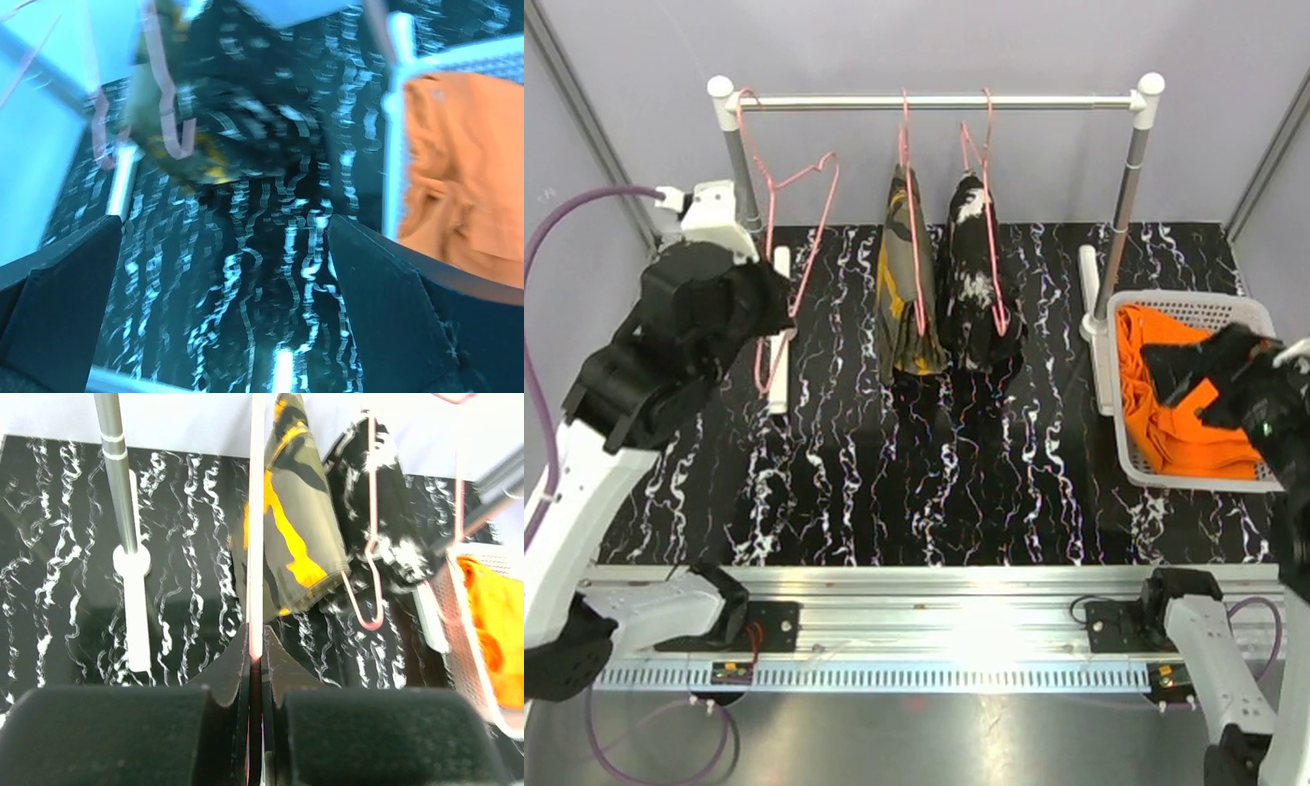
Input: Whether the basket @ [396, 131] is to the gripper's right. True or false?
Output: true
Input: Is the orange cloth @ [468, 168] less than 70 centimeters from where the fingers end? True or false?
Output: true
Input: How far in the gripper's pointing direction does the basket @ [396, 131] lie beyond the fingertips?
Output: about 24.0 centimeters
